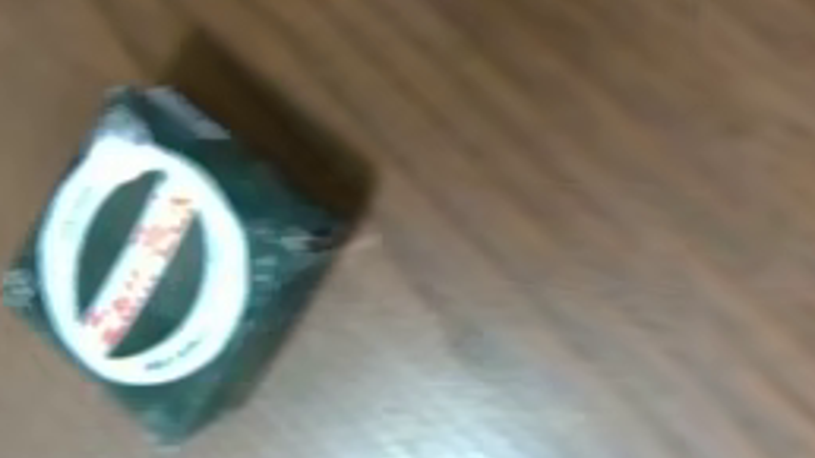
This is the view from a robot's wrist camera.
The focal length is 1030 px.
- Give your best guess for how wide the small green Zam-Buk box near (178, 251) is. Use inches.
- 2.6 in
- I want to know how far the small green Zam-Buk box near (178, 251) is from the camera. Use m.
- 0.235 m
